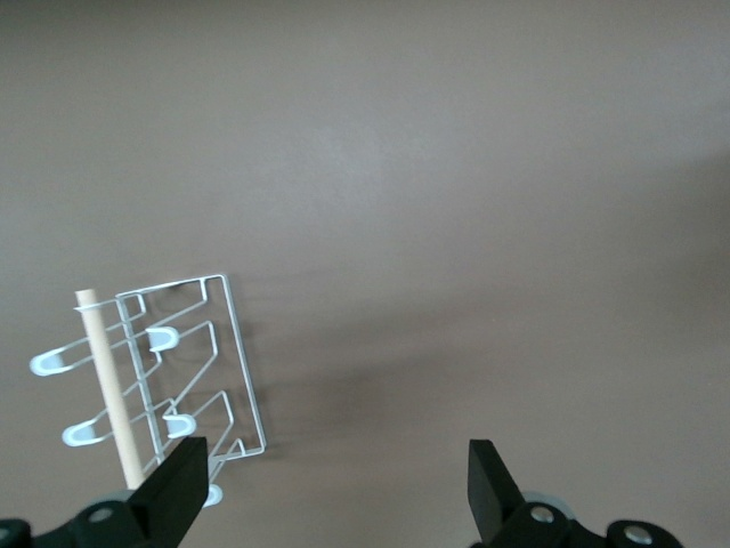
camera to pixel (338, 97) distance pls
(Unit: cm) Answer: Looks like 49.8 cm.
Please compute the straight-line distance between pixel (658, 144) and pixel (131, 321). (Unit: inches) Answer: Close to 25.7 in.
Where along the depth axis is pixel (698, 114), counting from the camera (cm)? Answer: Around 50.8 cm.
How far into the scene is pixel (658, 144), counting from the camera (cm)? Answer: 51.1 cm or so.
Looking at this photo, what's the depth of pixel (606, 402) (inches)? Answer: Somewhere near 21.6 in.
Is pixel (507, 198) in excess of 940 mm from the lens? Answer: no
